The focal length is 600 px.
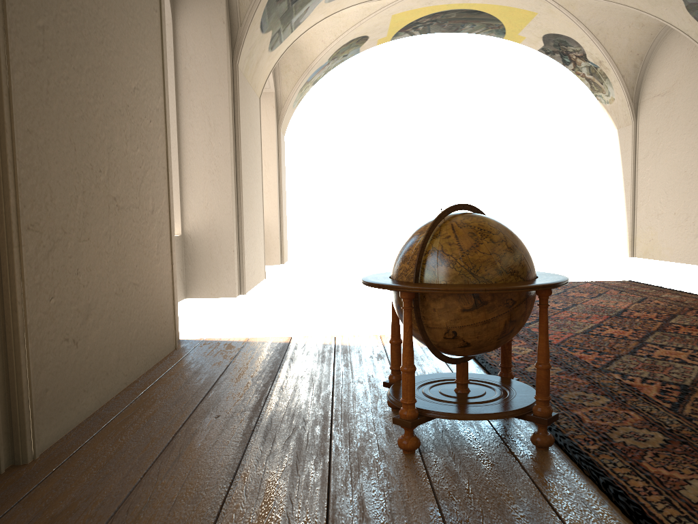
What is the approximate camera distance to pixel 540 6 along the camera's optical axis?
1698 cm

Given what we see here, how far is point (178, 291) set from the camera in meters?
10.4

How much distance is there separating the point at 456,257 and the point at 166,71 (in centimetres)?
475

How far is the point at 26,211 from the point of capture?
11.5ft

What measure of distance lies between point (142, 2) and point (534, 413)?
16.3ft

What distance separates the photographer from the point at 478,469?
3266 millimetres

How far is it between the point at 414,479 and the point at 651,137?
1798 cm

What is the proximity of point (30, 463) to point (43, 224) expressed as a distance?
1.41 m

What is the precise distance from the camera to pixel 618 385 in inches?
186

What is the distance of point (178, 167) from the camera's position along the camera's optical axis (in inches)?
416

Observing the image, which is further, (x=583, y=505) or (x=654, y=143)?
(x=654, y=143)

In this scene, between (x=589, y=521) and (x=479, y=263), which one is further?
(x=479, y=263)

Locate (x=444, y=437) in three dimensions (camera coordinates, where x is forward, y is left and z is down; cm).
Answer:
(374, -59, 101)

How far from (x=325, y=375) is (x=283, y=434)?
1.46 m

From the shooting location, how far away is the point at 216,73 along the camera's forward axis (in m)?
10.5

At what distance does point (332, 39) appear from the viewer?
17357 millimetres

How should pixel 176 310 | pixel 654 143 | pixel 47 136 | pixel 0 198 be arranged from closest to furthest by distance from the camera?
pixel 0 198
pixel 47 136
pixel 176 310
pixel 654 143

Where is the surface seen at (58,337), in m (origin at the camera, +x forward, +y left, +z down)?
(3.86, 1.85, 0.40)

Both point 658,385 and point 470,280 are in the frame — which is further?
point 658,385

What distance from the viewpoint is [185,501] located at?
295 centimetres

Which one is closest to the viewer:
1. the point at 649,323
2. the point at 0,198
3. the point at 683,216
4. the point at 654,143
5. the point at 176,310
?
the point at 0,198

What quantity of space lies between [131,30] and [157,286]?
236cm

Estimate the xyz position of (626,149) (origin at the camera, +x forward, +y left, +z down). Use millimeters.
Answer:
(19399, -8916, -3987)
